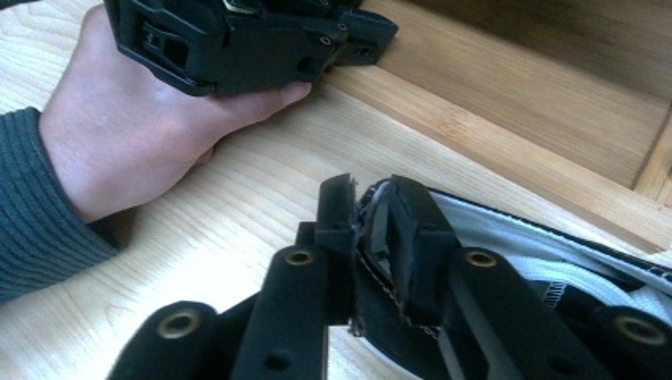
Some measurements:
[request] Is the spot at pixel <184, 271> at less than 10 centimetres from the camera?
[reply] no
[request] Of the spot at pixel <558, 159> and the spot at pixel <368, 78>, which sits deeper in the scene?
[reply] It's the spot at pixel <368, 78>.
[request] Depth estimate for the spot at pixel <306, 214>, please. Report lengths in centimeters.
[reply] About 18.8 centimetres.
